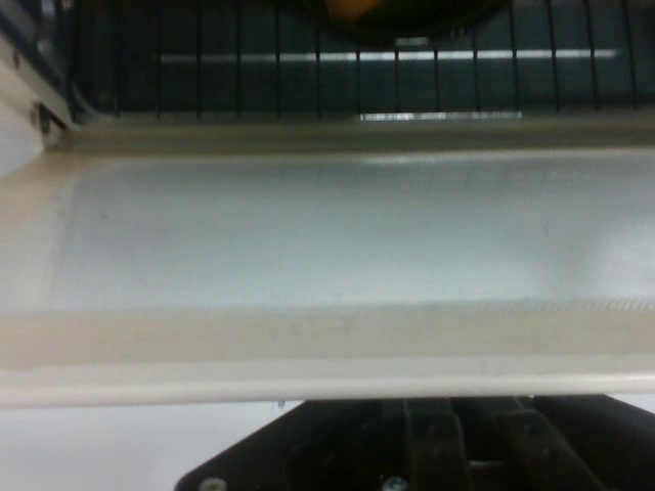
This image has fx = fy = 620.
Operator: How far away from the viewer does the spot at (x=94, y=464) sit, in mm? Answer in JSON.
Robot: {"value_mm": 342}
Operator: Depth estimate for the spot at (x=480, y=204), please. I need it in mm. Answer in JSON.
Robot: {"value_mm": 382}
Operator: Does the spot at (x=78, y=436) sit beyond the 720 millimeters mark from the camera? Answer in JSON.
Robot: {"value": false}
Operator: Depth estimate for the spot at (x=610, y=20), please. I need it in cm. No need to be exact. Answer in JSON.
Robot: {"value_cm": 38}
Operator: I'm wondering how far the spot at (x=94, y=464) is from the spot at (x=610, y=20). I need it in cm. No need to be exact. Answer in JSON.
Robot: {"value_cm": 40}
